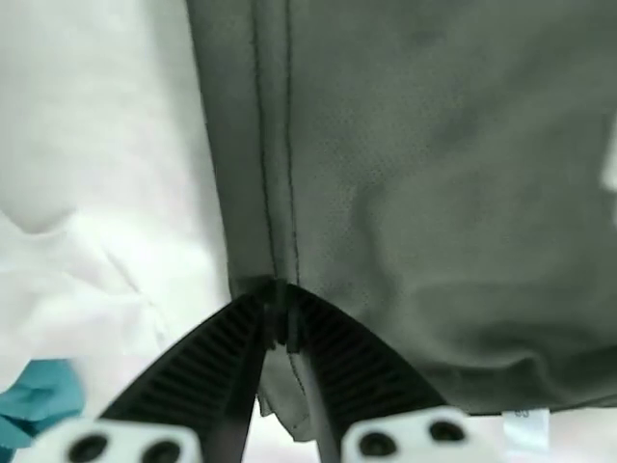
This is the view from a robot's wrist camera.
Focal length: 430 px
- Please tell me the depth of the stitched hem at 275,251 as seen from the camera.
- 13.0 cm.
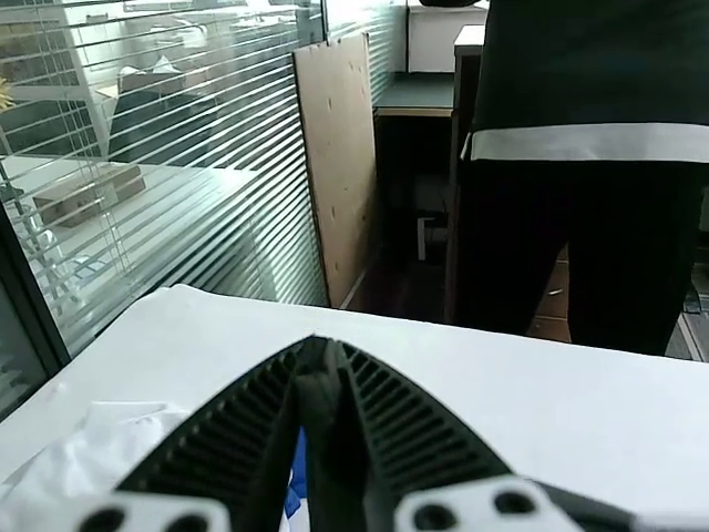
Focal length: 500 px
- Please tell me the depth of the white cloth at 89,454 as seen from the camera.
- 42.8 cm.
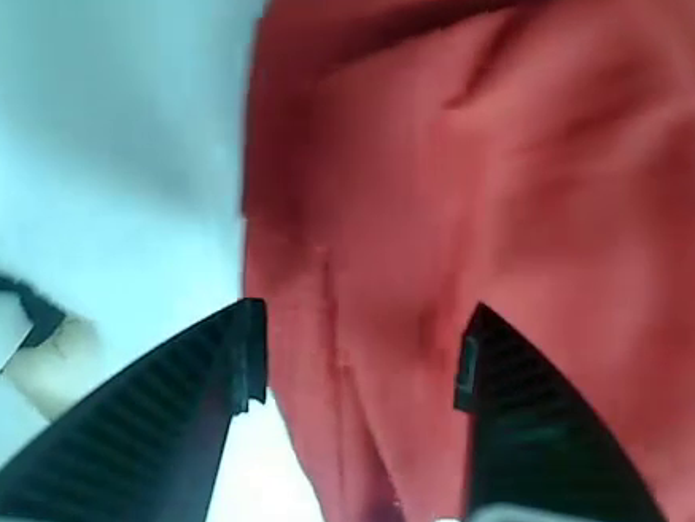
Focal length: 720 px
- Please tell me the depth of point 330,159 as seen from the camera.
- 12.9 cm.
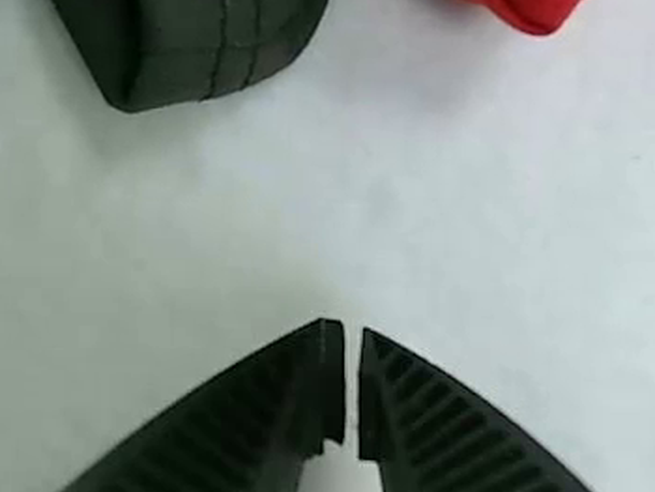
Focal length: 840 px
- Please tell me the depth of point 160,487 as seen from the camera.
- 9.6 cm.
